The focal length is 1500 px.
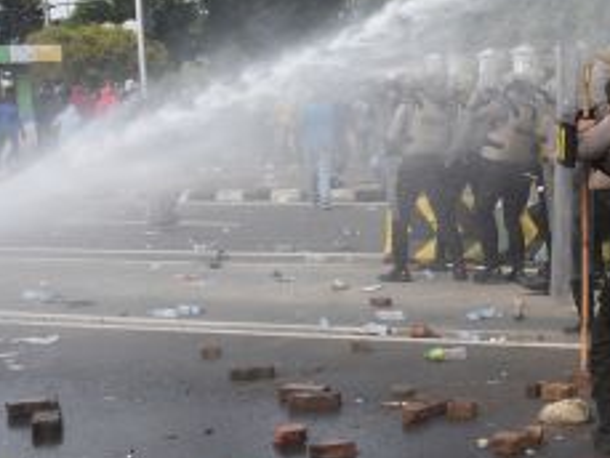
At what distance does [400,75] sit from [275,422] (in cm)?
597

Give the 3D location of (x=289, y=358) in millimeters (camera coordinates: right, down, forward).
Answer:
(-94, 806, 9506)

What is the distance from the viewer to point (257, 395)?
27.5 feet

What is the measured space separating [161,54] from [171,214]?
143 feet

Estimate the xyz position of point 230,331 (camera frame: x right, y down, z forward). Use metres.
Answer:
(-0.51, 0.71, 10.58)

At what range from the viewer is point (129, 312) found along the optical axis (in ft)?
38.6

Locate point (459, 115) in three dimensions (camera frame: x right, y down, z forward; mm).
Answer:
(1300, -957, 12661)

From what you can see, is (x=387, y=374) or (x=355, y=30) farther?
(x=355, y=30)

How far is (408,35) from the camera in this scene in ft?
43.1

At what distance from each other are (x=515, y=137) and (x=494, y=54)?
97cm

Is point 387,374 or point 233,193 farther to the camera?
point 233,193

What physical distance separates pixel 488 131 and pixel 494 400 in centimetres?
485

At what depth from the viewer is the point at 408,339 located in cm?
991

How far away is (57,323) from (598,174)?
4.75 metres

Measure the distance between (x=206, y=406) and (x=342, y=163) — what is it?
15220mm

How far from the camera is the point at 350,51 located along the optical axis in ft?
42.4

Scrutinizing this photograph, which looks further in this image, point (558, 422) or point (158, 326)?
point (158, 326)

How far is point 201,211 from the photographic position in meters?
21.7

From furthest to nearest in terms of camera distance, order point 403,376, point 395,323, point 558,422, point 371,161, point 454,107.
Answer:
point 371,161
point 454,107
point 395,323
point 403,376
point 558,422

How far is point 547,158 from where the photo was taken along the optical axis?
11566mm

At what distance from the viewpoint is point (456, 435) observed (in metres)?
7.16

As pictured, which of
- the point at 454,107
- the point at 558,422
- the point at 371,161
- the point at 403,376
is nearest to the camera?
the point at 558,422

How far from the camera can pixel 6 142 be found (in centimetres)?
2881
